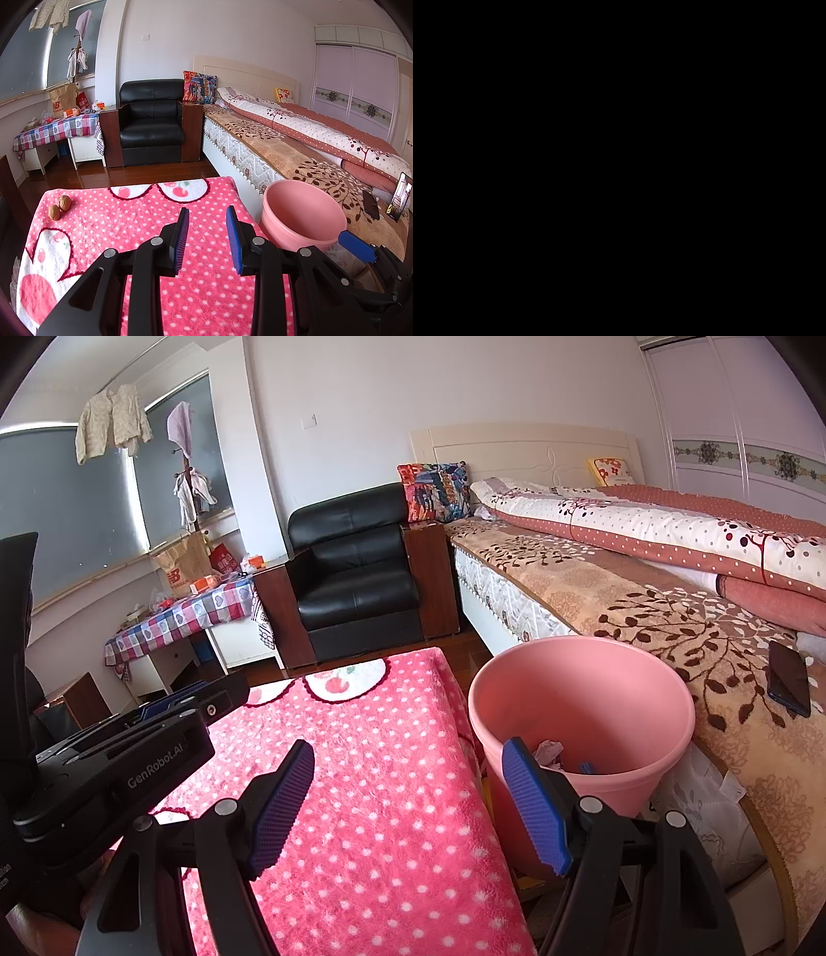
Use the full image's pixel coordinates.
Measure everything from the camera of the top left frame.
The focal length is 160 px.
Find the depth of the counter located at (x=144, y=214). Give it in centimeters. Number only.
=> 29.2
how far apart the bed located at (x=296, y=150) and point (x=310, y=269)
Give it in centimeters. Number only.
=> 69.9
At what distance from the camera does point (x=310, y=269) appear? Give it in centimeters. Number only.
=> 5.1
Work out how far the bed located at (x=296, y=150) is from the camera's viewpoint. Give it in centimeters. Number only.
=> 63.6
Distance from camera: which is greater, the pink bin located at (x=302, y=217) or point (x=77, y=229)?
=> pink bin located at (x=302, y=217)
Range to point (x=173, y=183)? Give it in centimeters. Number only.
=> 36.7
